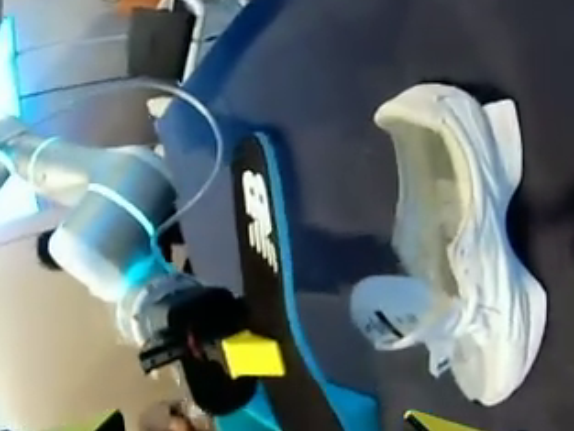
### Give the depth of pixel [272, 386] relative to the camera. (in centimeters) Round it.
24 cm

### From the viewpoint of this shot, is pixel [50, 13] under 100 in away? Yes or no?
yes

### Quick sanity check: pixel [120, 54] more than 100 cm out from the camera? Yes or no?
yes

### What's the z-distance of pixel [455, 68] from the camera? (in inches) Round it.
13 in

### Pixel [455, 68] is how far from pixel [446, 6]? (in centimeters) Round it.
6 cm

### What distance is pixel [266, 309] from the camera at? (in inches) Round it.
9 in

